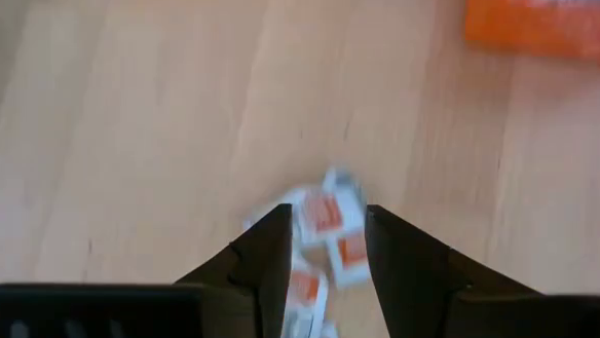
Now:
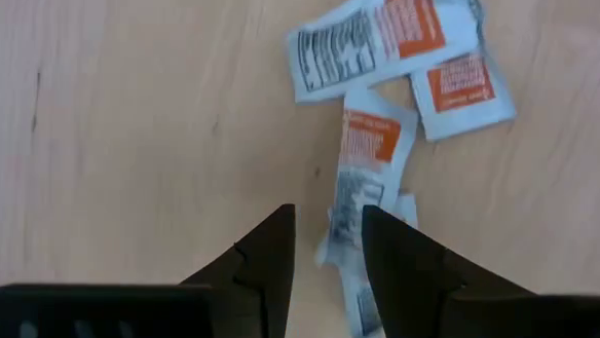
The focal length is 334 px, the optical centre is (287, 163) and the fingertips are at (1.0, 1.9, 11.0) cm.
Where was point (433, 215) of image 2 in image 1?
[348, 335]
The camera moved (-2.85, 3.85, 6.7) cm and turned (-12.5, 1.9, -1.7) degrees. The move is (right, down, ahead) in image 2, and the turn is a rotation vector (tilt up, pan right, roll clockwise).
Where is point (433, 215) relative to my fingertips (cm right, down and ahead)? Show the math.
Same point in image 1: (348, 335)
Lens distortion: small
Without the rotation = (348, 335) rotated by (12.5, -1.9, 1.7) degrees = (328, 252)
Parallax in x = 328 - 433 = -105 px
Pixels from centre = 328 - 287 = 41 px
Depth = (focal length * move right - pixels from centre * move ahead) / parallax = (334 * (-2.85) - 41 * 6.7) / (-105) = (-951.9 - 274.7) / (-105) = -1226.6 / (-105) = 11.7 cm
Right of the camera = (x - centre x) * depth / focal length = (433 - 287) * 11.7 / 334 = 5.1 cm
Down from the camera = (y - centre y) * depth / focal length = (215 - 163) * 11.7 / 334 = 1.8 cm
From the fingertips = (right, down, depth) - fingertips = (5.1, 1.8, 11.7) - (1.0, 1.9, 11.0) = (4.1, -0.1, 0.7) cm
Between the fingers? maybe
